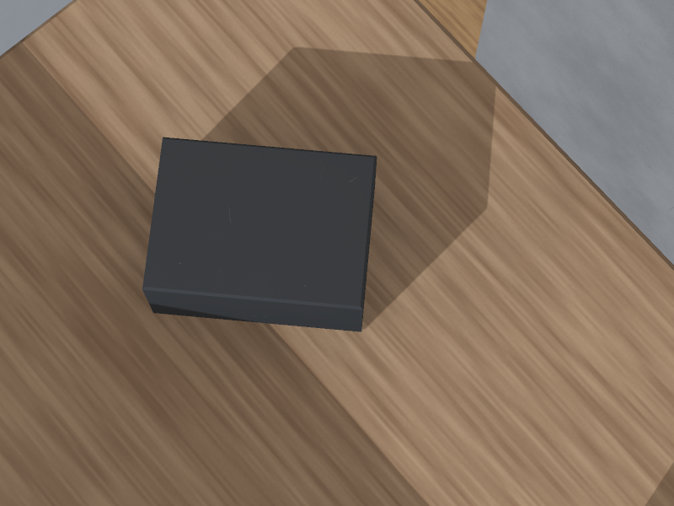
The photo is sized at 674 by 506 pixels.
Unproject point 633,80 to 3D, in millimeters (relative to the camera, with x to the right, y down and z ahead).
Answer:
(151, -88, 786)

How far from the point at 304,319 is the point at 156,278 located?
47 mm

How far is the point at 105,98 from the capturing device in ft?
1.609

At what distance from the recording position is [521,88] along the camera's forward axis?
92.1 cm

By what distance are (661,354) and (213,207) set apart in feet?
0.468

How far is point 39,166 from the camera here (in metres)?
0.484

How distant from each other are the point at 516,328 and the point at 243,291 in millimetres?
87

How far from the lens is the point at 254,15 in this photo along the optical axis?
1.635ft

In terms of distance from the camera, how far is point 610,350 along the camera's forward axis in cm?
46.7

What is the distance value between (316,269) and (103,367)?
7.5 centimetres

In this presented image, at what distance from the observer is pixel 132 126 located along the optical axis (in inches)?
19.20

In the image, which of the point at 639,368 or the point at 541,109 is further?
the point at 541,109

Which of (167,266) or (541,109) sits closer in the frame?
(167,266)

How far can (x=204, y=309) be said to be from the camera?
0.459 metres

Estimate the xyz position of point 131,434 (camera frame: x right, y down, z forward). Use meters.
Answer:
(-0.062, 0.054, 0.460)

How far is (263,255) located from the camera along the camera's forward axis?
44.5 centimetres

